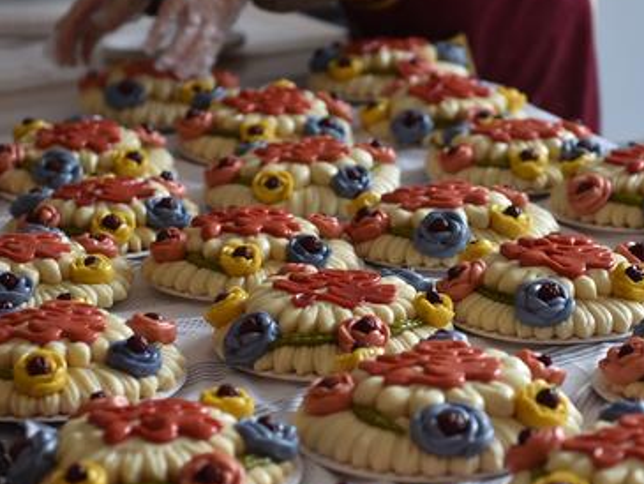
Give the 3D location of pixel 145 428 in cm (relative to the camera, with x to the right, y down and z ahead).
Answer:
(-14, 15, 133)

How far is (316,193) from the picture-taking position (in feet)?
6.83

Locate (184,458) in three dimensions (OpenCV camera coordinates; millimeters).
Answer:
(-108, 169, 1308)

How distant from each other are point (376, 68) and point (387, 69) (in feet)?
0.06

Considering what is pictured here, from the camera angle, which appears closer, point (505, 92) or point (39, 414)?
point (39, 414)

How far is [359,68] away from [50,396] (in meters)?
1.25

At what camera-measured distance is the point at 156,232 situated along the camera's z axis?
2.01 m

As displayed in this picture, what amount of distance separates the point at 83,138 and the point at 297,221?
50cm

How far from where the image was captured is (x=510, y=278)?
1.68 meters

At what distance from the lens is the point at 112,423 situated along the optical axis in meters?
1.34

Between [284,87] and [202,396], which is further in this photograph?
[284,87]

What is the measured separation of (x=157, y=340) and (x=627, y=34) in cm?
339

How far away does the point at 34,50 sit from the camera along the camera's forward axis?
9.92 ft

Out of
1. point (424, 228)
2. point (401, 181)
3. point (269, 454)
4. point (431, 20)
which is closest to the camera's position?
point (269, 454)

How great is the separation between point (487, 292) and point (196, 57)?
103 cm

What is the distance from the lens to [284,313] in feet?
5.27

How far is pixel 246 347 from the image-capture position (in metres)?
1.59

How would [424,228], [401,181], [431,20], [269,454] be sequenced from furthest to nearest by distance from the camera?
[431,20] → [401,181] → [424,228] → [269,454]

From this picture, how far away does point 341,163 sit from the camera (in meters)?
2.11

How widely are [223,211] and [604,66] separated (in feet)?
9.98

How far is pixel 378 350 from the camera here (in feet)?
5.10

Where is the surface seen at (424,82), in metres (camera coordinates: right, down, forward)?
(0.15, -0.24, 2.50)

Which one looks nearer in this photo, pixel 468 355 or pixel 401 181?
pixel 468 355
